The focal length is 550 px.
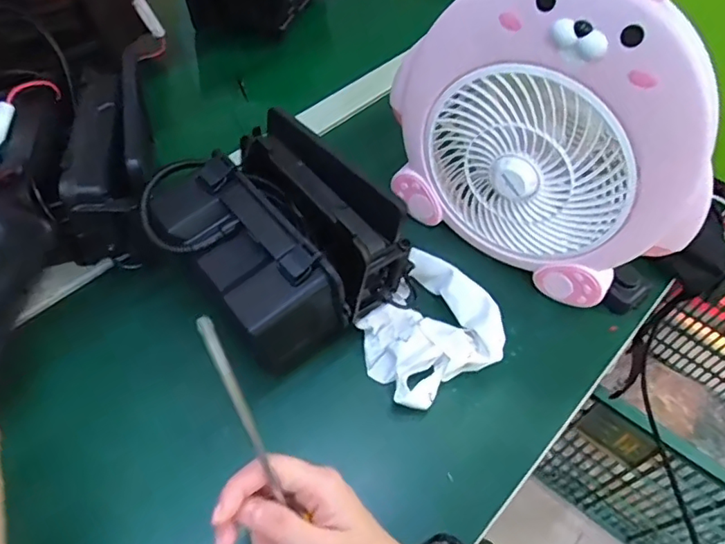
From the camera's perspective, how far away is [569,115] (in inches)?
16.46

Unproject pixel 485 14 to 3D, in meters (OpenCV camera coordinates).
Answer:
(0.093, -0.194, 0.416)

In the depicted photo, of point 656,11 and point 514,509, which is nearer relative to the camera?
point 656,11

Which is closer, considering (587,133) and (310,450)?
(587,133)

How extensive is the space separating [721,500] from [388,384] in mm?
635

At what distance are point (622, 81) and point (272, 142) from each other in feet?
0.918

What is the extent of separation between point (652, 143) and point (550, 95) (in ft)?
0.263

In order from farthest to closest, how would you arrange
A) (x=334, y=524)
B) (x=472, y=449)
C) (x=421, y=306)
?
(x=421, y=306)
(x=472, y=449)
(x=334, y=524)

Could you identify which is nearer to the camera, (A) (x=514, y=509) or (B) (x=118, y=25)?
(B) (x=118, y=25)

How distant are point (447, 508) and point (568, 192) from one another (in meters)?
0.279

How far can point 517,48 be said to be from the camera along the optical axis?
16.23 inches

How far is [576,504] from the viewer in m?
1.103

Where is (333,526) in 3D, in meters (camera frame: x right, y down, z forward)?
(-0.017, 0.150, 0.327)

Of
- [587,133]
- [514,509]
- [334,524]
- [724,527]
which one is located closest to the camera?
[334,524]

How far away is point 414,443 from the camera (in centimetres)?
47.1

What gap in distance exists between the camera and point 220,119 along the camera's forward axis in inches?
32.79

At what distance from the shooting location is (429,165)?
0.532m

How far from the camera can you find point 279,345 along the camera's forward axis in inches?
18.40

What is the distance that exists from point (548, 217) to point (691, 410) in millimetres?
939

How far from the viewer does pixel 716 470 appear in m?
0.755

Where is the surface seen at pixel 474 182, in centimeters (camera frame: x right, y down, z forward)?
(10.3, -8.3, 51.2)

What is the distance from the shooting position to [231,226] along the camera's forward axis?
442 mm

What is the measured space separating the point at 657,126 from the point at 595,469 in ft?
2.595
